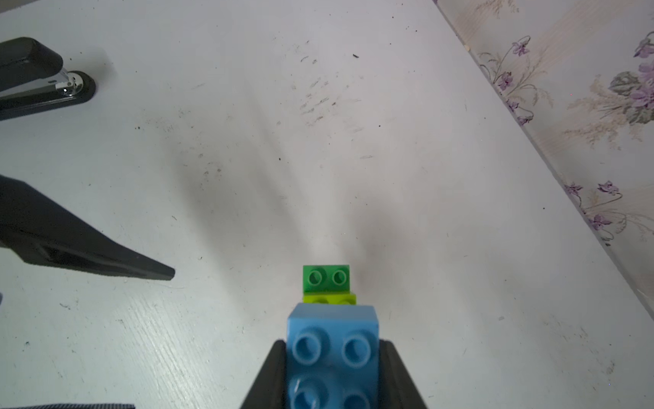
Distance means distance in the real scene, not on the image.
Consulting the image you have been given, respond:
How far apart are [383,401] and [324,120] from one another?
0.313 metres

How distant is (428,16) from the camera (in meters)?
0.402

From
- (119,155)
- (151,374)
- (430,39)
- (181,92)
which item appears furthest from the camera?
(430,39)

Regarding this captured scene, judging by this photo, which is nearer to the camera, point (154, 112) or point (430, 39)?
point (154, 112)

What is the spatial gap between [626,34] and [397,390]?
1.428 feet

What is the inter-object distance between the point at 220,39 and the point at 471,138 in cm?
37.1

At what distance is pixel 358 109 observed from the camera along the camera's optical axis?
355 millimetres

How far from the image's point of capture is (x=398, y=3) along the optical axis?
401 millimetres

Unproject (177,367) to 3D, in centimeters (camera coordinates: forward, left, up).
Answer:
(26.8, 15.5, -15.8)

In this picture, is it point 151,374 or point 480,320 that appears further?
point 480,320

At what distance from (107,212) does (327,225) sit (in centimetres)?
24.8

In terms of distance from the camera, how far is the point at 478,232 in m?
0.336

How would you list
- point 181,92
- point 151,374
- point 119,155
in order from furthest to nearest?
point 181,92 → point 119,155 → point 151,374

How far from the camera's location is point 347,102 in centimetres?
35.5

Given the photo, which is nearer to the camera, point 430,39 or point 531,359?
point 531,359

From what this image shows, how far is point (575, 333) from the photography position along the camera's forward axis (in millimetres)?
321

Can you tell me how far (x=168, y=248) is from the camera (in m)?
0.291

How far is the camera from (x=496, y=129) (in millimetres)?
373

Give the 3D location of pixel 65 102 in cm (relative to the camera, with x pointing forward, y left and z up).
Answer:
(30.9, 30.4, 11.0)

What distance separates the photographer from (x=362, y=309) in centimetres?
9.3

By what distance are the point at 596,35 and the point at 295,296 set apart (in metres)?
0.453

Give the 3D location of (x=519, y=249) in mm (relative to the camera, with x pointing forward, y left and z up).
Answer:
(337, -258, -56)

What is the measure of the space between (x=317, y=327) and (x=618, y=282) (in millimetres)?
488
